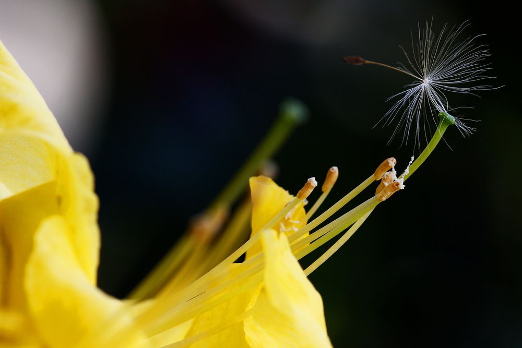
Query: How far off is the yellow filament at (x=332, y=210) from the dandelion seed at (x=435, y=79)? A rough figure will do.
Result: 1 in
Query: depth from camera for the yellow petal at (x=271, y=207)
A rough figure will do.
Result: 4 in
